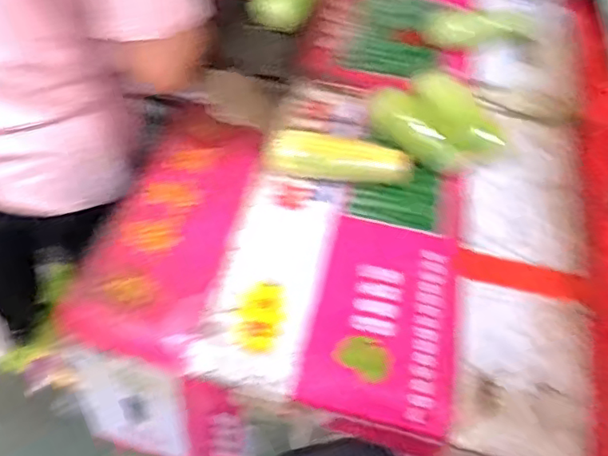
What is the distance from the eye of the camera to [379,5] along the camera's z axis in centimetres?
110.1

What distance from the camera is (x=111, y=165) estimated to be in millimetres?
755

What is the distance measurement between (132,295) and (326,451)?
1.263ft

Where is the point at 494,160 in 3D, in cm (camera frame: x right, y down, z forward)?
(25.6, -9.2, 82.7)

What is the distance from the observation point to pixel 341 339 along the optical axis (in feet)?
2.250

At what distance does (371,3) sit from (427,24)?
11.4 centimetres

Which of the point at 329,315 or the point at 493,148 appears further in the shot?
the point at 493,148

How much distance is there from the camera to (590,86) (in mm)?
945

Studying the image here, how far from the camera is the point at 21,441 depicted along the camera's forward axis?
166.7cm

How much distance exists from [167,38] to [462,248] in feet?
1.454

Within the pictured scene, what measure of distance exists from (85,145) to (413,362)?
46.0 centimetres

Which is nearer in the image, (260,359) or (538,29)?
(260,359)

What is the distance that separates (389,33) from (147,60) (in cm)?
56.9

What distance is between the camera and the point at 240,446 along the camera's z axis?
0.832 metres

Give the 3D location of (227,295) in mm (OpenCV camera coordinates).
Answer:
(-87, 75, 694)

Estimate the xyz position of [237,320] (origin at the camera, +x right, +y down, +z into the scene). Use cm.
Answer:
(-7.4, 10.0, 67.9)

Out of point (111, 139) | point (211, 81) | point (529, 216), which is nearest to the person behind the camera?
point (111, 139)

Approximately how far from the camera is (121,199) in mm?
789

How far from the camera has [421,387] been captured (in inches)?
26.01

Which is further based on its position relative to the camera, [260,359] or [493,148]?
[493,148]

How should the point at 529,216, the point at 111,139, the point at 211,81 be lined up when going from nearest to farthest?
the point at 111,139 < the point at 529,216 < the point at 211,81

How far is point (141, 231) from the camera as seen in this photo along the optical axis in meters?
0.753

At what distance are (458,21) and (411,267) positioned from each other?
523 mm
